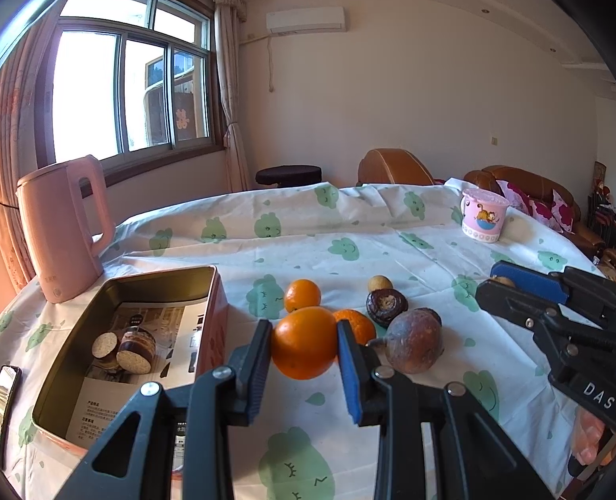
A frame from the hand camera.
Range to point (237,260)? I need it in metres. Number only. 0.328
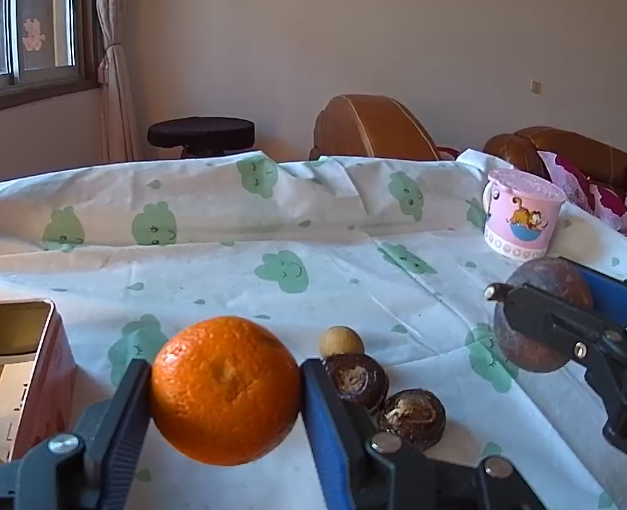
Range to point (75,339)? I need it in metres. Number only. 0.218
